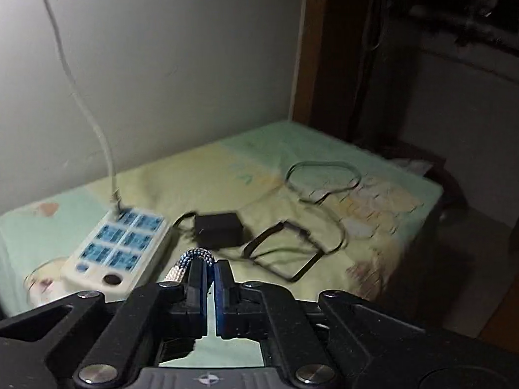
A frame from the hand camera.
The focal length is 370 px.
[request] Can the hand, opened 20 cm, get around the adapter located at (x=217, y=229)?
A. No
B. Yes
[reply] B
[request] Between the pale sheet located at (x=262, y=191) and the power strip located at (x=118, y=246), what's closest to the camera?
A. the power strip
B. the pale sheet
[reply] A
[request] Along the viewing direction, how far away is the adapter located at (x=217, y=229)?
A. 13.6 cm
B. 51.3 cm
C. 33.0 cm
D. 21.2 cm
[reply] B
